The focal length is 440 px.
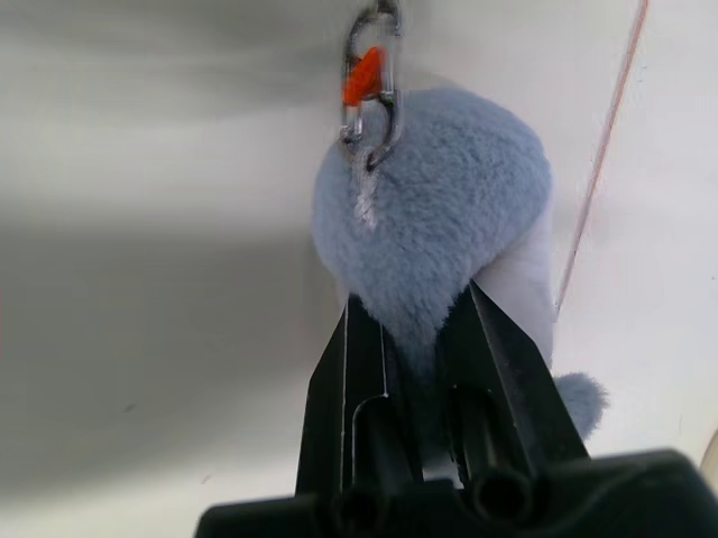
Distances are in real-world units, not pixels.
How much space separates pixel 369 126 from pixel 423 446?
2.07 inches

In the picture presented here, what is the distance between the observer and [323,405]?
6.4 centimetres

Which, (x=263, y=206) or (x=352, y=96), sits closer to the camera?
(x=352, y=96)

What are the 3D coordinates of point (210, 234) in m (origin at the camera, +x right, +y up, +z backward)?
(-0.031, 0.008, -0.096)

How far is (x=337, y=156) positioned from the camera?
0.08 meters

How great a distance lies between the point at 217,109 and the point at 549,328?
8.1cm

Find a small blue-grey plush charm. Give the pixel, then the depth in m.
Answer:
(436, 189), 0.071 m

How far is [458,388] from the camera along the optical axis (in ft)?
0.21

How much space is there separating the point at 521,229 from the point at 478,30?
0.06 metres

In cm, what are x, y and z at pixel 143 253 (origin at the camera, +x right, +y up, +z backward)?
(-4.5, 0.3, -9.4)

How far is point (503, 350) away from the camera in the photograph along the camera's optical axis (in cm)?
6.5

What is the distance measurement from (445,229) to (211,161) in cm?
5.1

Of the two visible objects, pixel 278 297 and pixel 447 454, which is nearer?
pixel 447 454

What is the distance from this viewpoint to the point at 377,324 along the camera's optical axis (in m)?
0.07

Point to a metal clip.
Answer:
(370, 80)

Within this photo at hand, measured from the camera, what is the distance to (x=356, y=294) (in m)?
0.07

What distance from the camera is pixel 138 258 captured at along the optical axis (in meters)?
0.09

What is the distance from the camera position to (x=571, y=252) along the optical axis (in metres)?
0.18
